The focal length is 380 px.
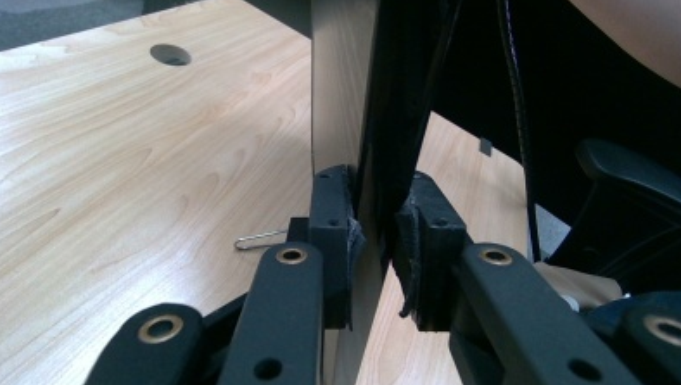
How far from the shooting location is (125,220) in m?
0.295

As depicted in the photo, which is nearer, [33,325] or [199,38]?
[33,325]

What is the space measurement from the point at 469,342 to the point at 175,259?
0.872ft

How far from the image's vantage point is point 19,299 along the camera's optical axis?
23.1 centimetres

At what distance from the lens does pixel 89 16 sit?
1.532 metres

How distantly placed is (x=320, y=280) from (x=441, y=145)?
0.537 metres

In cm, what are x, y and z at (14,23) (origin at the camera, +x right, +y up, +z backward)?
(-119.4, 62.1, -134.0)

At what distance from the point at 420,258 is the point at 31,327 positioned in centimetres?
26.2

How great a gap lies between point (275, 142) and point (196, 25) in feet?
0.830

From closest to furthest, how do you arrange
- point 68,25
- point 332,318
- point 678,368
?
point 678,368 < point 332,318 < point 68,25

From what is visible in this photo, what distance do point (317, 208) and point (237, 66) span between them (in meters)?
0.472

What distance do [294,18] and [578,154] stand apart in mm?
542

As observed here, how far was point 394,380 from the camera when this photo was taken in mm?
293

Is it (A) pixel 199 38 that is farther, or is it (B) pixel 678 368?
(A) pixel 199 38

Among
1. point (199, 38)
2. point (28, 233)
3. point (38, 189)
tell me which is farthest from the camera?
point (199, 38)

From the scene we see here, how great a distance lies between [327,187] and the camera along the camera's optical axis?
99 millimetres

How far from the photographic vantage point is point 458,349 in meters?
0.075

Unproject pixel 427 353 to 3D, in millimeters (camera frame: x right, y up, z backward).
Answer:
(75, -138, -322)

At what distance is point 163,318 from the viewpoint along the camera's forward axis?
0.200 feet

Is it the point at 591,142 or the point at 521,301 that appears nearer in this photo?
the point at 521,301

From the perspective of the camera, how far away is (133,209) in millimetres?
304

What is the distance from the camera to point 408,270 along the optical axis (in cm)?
8.2

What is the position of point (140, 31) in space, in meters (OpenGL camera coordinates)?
(-0.257, 0.207, -0.475)
